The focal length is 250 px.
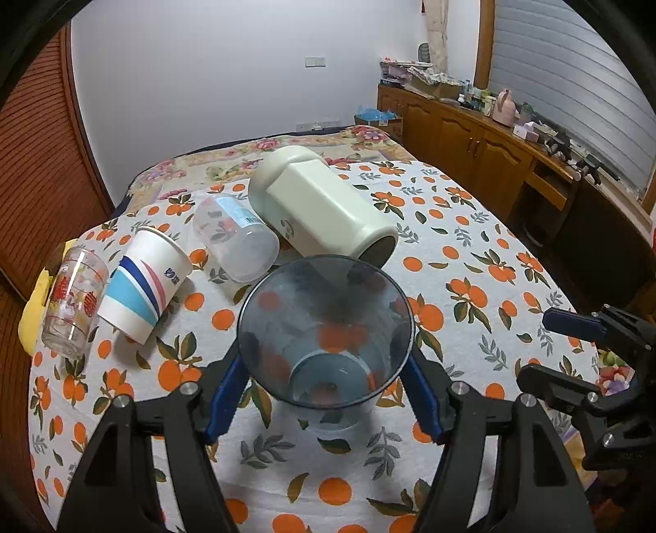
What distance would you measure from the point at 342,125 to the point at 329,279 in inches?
91.95

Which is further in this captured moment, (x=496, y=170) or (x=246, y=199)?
(x=496, y=170)

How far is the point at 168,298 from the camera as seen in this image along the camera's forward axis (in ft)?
0.609

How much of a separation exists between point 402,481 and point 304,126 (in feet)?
7.555

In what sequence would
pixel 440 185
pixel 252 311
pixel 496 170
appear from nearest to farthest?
pixel 252 311, pixel 440 185, pixel 496 170

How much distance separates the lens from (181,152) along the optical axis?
168.1 centimetres

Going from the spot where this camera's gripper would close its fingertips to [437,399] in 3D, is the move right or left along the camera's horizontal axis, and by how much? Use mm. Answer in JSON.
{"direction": "right", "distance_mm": 37}

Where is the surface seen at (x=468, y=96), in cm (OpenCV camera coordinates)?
(103.4, -127.8, 126.8)

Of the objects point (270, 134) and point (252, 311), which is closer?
point (252, 311)

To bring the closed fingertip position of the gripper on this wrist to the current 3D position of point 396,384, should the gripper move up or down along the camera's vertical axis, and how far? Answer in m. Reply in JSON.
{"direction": "down", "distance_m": 0.047}

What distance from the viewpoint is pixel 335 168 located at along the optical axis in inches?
15.14

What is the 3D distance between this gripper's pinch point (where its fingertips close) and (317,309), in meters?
0.016

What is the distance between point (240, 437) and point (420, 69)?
2331 mm

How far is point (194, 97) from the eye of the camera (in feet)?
4.561

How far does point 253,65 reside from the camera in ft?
4.518

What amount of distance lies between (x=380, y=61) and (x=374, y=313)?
8.014 feet

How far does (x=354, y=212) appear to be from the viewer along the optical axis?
7.21 inches

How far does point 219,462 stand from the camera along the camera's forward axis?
0.122m

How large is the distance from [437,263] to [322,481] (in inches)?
9.00

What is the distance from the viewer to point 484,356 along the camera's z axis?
0.179 meters

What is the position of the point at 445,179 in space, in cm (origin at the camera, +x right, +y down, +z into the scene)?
(21.1, -16.6, 38.9)

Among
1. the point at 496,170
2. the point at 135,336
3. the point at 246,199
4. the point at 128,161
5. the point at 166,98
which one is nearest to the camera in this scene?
the point at 135,336

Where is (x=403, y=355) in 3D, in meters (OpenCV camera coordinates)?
(0.028, 0.030, 0.085)

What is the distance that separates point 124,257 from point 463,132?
167.2 cm

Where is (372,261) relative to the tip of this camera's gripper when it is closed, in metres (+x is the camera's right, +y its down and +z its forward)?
(0.039, -0.044, 0.074)

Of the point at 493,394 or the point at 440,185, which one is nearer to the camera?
the point at 493,394

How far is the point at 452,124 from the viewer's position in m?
1.244
